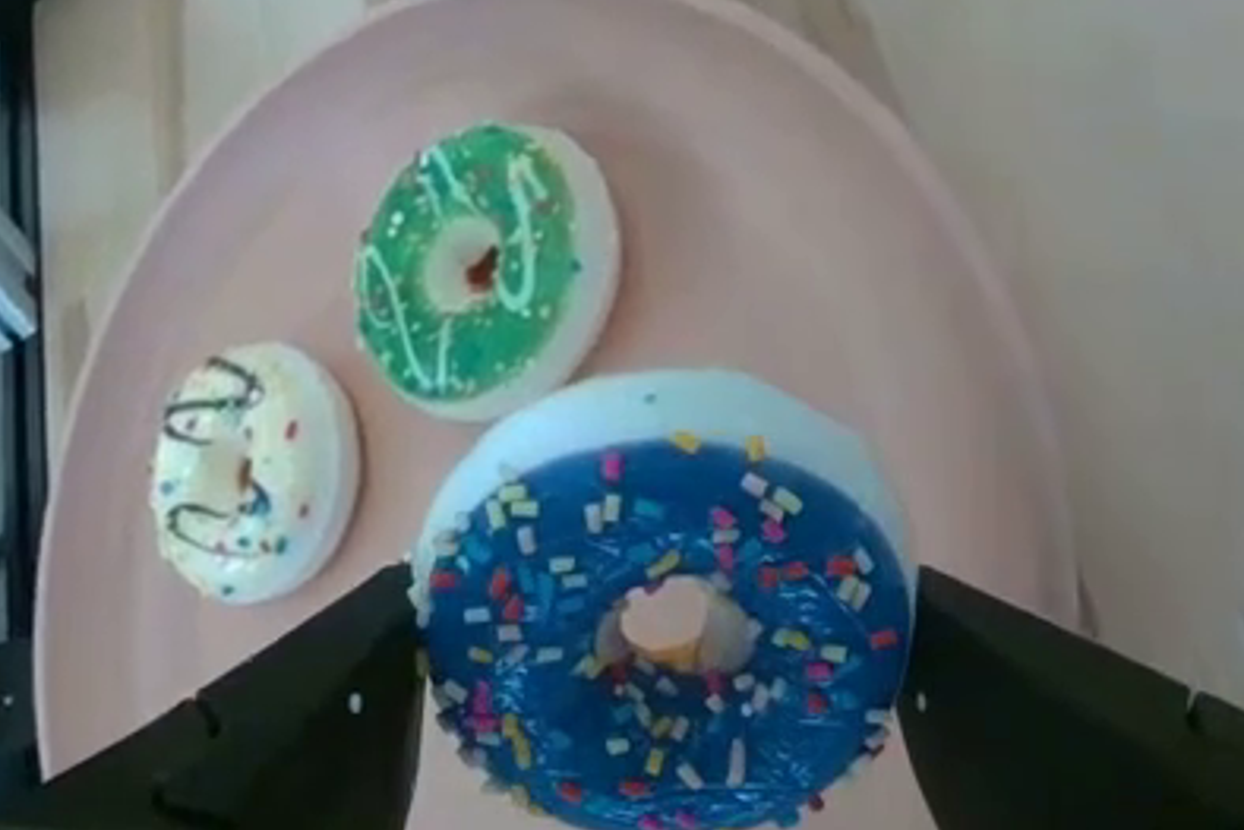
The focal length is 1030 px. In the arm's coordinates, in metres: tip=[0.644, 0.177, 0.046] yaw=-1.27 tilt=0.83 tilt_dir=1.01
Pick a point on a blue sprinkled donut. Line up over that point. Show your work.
Blue sprinkled donut: pixel (664, 604)
Going straight down, the gripper lands at: (658, 604)
Offset right in the image: about 0.006 m
Offset up in the image: about -0.001 m
Image right, in the arm's axes = (cos(yaw), sin(yaw)) = (cos(-1.27), sin(-1.27)) = (0.296, -0.955)
Image up, in the arm's axes = (-sin(yaw), cos(yaw)) = (0.955, 0.296)
Move = offset right * image right + offset up * image up = 0.006 * (0.296, -0.955) + (-0.001) * (0.955, 0.296) = (0.001, -0.006) m
New position = tip + move = (0.644, 0.177) + (0.001, -0.006) = (0.645, 0.171) m
Distance to move = sqrt(0.001^2 + (-0.006)^2) = 0.006 m
Lined up before the move (within 0.02 m)? 0.006 < 0.02, so yes
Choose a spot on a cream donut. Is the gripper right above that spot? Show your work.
Cream donut: pixel (247, 471)
Going straight down, the gripper lands at: (658, 604)
Offset right in the image: about -0.098 m
Offset up in the image: about 0.029 m
Image right, in the arm's axes = (cos(yaw), sin(yaw)) = (cos(-1.27), sin(-1.27)) = (0.296, -0.955)
Image up, in the arm's axes = (-sin(yaw), cos(yaw)) = (0.955, 0.296)
Move = offset right * image right + offset up * image up = -0.098 * (0.296, -0.955) + 0.029 * (0.955, 0.296) = (-0.001, 0.102) m
New position = tip + move = (0.644, 0.177) + (-0.001, 0.102) = (0.643, 0.279) m
Distance to move = sqrt((-0.001)^2 + 0.102^2) = 0.102 m
Lined up (within 0.02 m)? 0.102 >= 0.02, so no
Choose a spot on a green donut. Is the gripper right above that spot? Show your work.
Green donut: pixel (487, 266)
Going straight down, the gripper lands at: (658, 604)
Offset right in the image: about -0.043 m
Offset up in the image: about 0.056 m
Image right, in the arm's axes = (cos(yaw), sin(yaw)) = (cos(-1.27), sin(-1.27)) = (0.296, -0.955)
Image up, in the arm's axes = (-sin(yaw), cos(yaw)) = (0.955, 0.296)
Move = offset right * image right + offset up * image up = -0.043 * (0.296, -0.955) + 0.056 * (0.955, 0.296) = (0.041, 0.058) m
New position = tip + move = (0.644, 0.177) + (0.041, 0.058) = (0.685, 0.235) m
Distance to move = sqrt(0.041^2 + 0.058^2) = 0.071 m
Lined up (within 0.02 m)? 0.071 >= 0.02, so no
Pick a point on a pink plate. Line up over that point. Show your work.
Pink plate: pixel (933, 358)
Going straight down, the gripper lands at: (658, 604)
Offset right in the image: about 0.024 m
Offset up in the image: about 0.029 m
Image right, in the arm's axes = (cos(yaw), sin(yaw)) = (cos(-1.27), sin(-1.27)) = (0.296, -0.955)
Image up, in the arm's axes = (-sin(yaw), cos(yaw)) = (0.955, 0.296)
Move = offset right * image right + offset up * image up = 0.024 * (0.296, -0.955) + 0.029 * (0.955, 0.296) = (0.035, -0.014) m
New position = tip + move = (0.644, 0.177) + (0.035, -0.014) = (0.679, 0.163) m
Distance to move = sqrt(0.035^2 + (-0.014)^2) = 0.038 m
Lined up before the move (within 0.02 m)? 0.038 >= 0.02, so no
